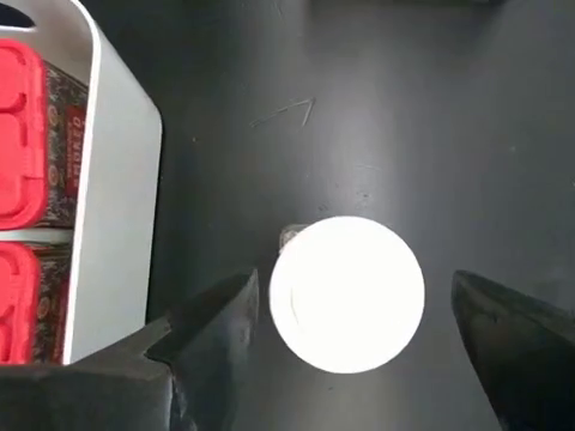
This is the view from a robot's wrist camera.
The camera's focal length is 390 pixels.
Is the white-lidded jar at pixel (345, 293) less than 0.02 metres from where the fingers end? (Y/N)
Y.
